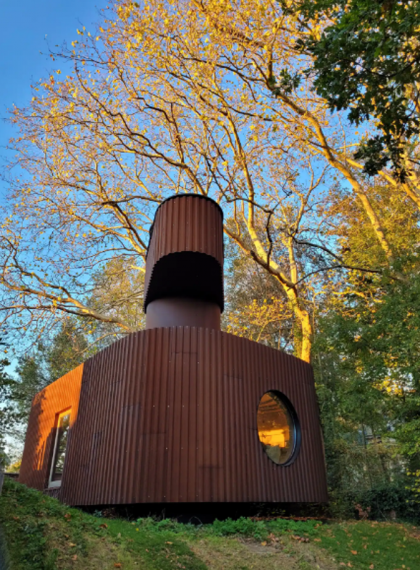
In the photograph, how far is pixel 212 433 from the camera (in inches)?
267

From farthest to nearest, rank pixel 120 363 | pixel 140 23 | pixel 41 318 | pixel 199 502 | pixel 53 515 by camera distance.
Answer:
pixel 41 318 → pixel 140 23 → pixel 120 363 → pixel 199 502 → pixel 53 515

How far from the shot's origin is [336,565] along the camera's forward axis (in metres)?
5.34

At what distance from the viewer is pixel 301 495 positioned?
301 inches

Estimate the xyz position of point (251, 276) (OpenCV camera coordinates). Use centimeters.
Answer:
(196, -40, 1981)

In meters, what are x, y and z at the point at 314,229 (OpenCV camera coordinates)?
(3.86, -2.04, 15.30)

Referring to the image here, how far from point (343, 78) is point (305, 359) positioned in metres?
8.64

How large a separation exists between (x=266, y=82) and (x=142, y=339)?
21.4ft

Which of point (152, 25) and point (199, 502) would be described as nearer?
point (199, 502)

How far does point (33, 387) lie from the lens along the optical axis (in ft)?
73.5

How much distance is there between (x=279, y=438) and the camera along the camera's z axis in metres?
7.87

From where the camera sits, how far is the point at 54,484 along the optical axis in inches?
364

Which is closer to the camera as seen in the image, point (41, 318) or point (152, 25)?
point (152, 25)

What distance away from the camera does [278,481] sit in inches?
287

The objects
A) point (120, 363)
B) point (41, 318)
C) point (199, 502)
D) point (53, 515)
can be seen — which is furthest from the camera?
point (41, 318)

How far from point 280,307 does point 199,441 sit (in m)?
8.49

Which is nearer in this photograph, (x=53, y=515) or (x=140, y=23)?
(x=53, y=515)

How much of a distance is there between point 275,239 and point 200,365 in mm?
10616

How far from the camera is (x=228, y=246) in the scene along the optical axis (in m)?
21.1

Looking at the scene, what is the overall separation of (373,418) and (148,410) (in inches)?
236

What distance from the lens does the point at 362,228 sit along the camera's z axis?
1498 centimetres

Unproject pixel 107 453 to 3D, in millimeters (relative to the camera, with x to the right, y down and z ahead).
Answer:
(-1722, 2836, 7000)

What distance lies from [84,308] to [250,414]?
8.19 m
